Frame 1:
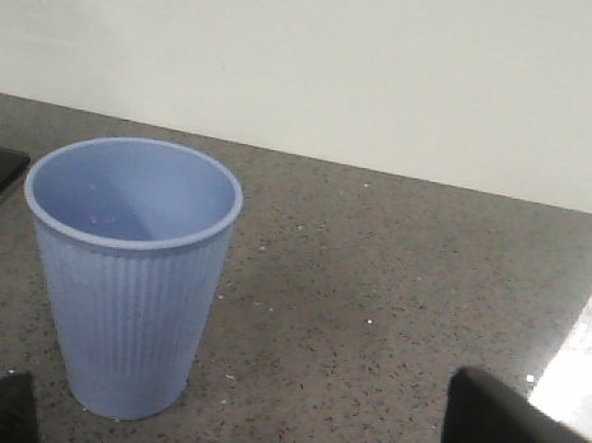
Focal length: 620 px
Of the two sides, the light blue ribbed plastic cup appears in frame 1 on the left.
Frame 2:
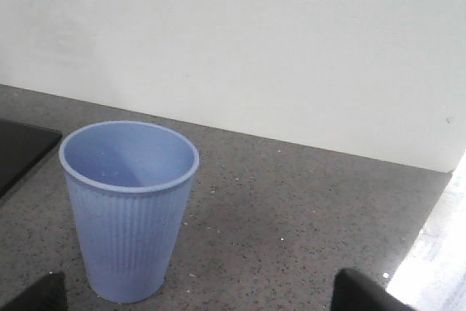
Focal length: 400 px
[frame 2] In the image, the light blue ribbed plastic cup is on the left.
